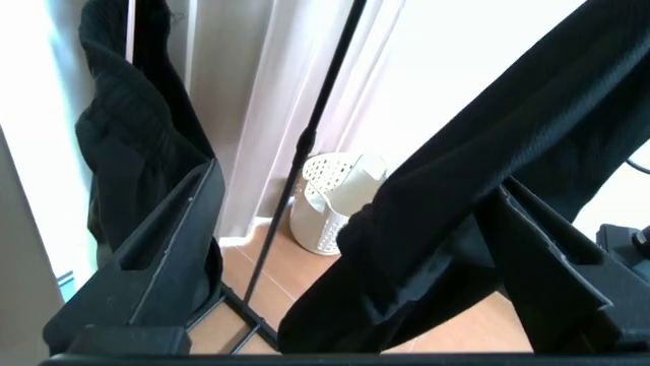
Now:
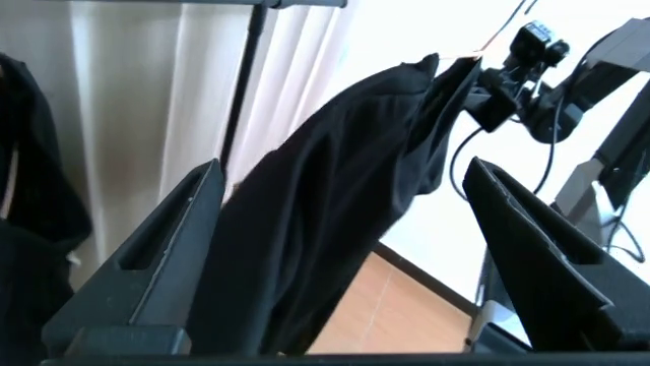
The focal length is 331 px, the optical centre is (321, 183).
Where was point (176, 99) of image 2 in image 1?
[262, 59]
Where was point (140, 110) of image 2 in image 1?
[231, 66]
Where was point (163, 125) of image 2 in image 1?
[247, 86]
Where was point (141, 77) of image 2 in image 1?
[237, 30]
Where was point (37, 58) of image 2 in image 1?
out of view
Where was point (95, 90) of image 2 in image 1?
[197, 39]
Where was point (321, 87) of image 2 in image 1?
[388, 67]
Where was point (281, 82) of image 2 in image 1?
[355, 56]
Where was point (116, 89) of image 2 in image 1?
[214, 40]
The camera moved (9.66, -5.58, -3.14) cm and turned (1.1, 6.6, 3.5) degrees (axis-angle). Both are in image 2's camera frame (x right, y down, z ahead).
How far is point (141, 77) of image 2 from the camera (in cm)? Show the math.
Same point in image 1: (237, 30)
Lens distortion: small
Without the rotation = (237, 30) rotated by (-1.1, -6.6, -3.5) degrees = (187, 39)
Parallax in x = 187 - 141 = 46 px
Pixels from centre = 187 - 321 = -134 px
Depth = (focal length × move right - pixels from centre × move ahead) / parallax = (331 × 9.66 - (-134) × (-3.14)) / 46 = (3197.46 - 420.76) / 46 = 2776.7 / 46 = 60.4 cm
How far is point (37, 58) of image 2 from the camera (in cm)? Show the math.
Same point in image 1: out of view, so can't triangulate
Estimated depth ≈ 42.9 cm
